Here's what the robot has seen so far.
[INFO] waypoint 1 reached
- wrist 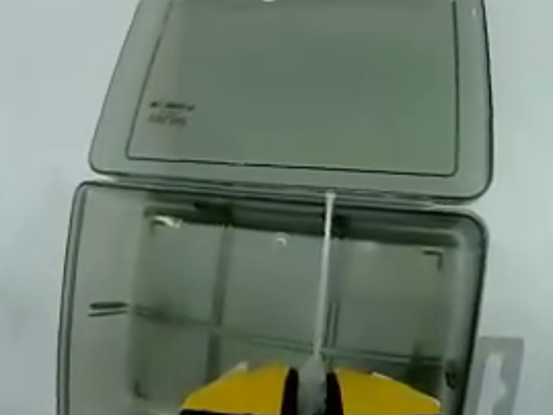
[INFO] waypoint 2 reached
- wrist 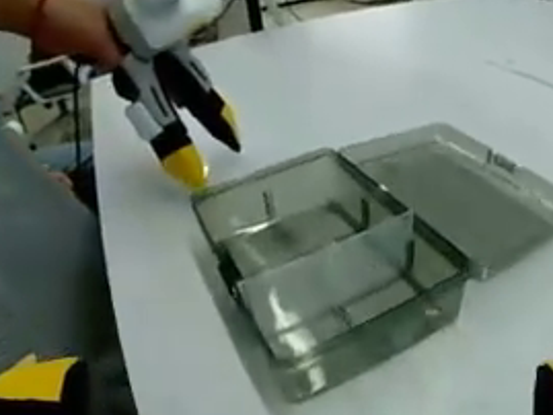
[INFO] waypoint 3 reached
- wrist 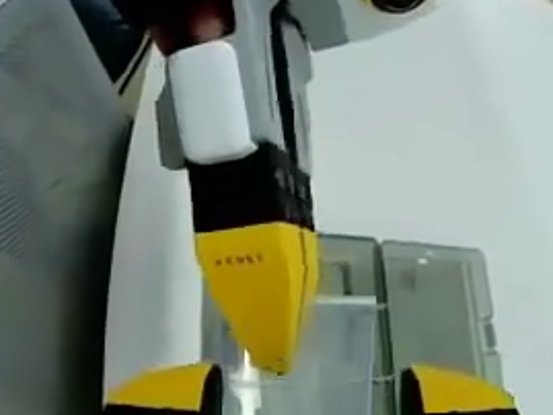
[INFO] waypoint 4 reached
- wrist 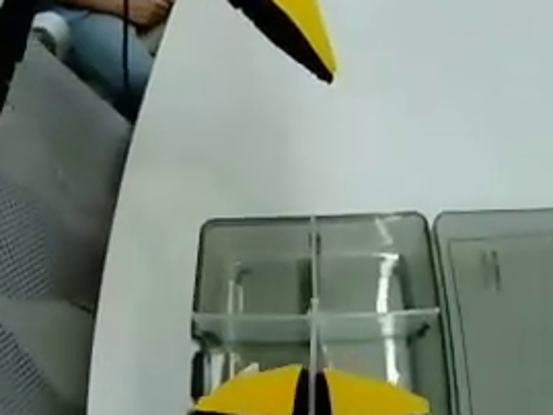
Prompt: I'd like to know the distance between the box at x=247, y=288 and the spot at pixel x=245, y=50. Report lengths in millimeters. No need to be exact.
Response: 208mm

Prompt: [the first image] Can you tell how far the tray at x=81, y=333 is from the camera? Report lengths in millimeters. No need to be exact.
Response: 174mm

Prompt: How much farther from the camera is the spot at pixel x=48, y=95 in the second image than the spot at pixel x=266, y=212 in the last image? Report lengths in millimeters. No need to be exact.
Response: 1909mm

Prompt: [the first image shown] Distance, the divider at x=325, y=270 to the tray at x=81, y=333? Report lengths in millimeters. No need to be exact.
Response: 111mm

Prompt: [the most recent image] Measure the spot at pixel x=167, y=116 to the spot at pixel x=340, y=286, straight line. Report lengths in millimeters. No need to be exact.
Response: 186mm

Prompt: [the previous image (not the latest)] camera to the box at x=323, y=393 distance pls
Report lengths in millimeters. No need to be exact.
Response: 301mm

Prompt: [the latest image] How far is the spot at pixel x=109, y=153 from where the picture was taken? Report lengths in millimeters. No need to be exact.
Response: 308mm

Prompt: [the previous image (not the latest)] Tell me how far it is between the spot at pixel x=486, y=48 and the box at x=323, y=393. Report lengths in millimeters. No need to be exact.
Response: 544mm

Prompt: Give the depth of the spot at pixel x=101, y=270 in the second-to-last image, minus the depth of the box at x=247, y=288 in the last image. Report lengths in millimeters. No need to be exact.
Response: 69mm

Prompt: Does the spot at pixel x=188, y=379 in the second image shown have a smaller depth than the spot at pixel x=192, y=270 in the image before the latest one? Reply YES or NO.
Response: YES

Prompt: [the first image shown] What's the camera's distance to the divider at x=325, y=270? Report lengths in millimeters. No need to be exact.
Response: 175mm

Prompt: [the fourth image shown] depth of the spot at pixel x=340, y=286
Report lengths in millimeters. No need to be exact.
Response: 240mm

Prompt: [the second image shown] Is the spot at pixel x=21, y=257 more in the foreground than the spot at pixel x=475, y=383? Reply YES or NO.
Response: NO

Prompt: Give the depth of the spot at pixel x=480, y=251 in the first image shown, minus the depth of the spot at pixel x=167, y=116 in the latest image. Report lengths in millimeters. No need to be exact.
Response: -202mm

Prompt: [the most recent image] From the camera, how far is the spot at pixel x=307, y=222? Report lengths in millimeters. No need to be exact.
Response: 215mm

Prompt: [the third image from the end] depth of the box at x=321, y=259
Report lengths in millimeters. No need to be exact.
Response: 235mm

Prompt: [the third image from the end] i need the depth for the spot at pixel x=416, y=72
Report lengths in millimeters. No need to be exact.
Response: 561mm

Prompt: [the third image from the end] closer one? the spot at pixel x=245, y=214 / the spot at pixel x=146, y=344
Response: the spot at pixel x=146, y=344

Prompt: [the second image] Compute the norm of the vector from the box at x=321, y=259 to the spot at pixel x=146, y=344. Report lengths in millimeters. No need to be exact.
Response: 125mm

